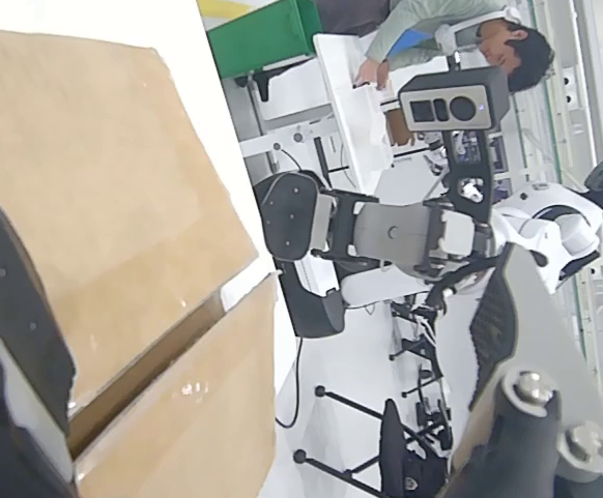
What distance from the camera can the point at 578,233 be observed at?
1.72m

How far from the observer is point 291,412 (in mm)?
2561

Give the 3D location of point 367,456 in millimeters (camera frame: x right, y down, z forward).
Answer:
(435, 1383, 3418)

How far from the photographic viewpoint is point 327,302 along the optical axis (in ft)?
6.71

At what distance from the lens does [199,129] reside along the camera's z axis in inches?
23.44

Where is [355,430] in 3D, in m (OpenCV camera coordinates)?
(0.354, 1.188, 3.349)

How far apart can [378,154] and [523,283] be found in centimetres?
187.9

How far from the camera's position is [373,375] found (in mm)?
3960

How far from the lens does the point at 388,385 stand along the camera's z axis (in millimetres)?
4239

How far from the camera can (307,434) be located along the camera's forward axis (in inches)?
105.94

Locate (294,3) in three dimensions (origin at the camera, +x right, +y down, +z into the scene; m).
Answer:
(-0.021, -0.905, 1.771)

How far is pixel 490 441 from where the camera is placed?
0.08 meters

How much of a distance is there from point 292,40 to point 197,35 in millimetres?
1299

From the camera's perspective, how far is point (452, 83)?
320 millimetres
